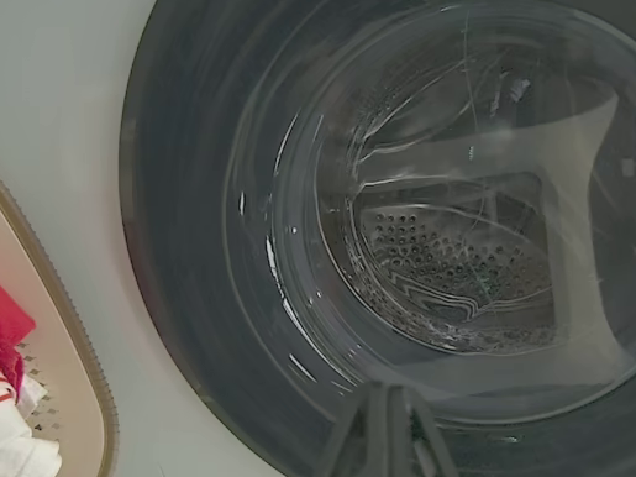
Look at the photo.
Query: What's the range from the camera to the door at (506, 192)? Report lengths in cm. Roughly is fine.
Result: 43
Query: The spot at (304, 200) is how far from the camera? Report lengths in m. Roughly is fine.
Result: 0.46
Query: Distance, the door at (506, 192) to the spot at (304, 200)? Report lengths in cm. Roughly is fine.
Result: 15
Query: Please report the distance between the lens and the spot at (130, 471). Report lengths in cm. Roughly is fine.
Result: 58
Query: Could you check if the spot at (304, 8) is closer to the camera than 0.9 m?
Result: Yes.
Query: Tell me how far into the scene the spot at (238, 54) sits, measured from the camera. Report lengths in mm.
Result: 389
